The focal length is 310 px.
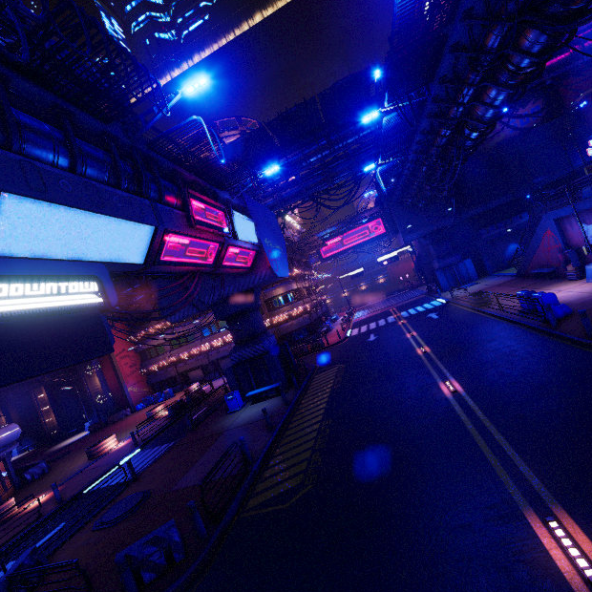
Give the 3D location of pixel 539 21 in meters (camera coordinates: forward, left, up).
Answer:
(9.83, -7.76, 8.76)

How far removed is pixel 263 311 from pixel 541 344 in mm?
28659

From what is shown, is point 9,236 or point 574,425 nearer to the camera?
point 9,236

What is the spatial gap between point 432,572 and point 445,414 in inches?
224

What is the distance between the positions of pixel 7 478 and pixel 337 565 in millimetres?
27509

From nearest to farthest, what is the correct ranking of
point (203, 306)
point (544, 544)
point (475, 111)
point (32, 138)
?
point (544, 544) → point (32, 138) → point (475, 111) → point (203, 306)

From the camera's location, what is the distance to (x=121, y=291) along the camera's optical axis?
1021 inches

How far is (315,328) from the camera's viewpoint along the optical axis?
129 feet

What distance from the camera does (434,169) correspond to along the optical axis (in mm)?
24720

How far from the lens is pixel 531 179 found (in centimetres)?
3346

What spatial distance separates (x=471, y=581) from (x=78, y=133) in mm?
14159

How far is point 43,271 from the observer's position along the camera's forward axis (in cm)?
462

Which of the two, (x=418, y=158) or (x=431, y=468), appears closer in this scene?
(x=431, y=468)

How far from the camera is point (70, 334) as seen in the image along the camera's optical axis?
15.1 feet

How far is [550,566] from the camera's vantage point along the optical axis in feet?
15.9

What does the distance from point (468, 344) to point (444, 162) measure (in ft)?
45.6

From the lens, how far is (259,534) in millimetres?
8159

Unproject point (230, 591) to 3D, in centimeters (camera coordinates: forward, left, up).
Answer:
(672, 145, -656)

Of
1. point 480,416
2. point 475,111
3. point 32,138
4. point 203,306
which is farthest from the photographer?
point 203,306

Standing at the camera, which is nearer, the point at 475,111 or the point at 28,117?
the point at 28,117

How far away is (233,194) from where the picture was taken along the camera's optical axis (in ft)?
61.4

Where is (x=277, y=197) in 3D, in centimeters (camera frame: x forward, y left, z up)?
(2859, 173, 922)

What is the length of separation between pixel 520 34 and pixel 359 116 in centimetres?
1778
